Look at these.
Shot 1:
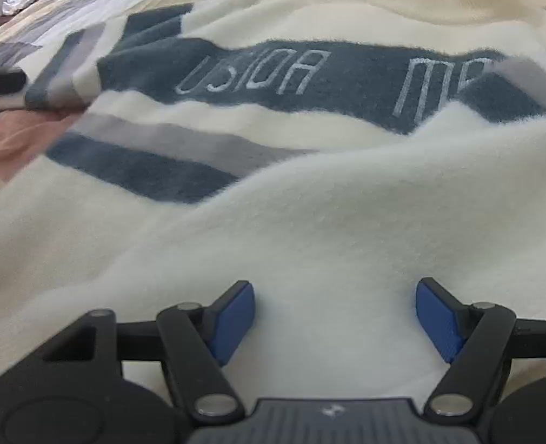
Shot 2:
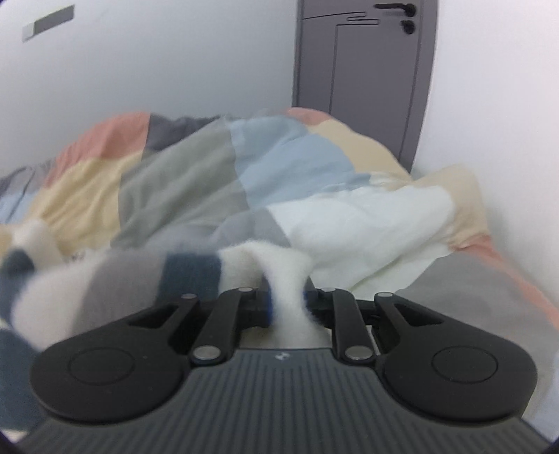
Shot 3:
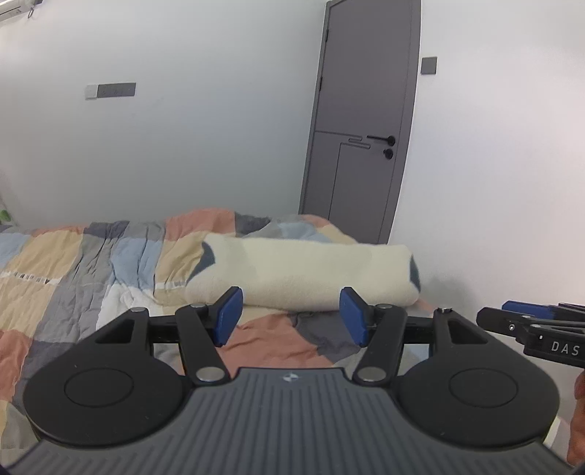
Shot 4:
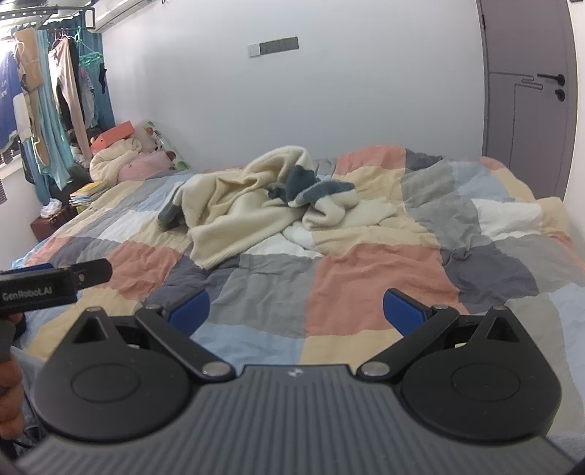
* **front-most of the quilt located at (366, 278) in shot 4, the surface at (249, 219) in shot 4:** The quilt located at (366, 278) in shot 4
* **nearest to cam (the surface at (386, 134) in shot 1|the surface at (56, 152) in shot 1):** The surface at (386, 134) in shot 1
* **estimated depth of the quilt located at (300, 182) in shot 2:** 31.3 centimetres
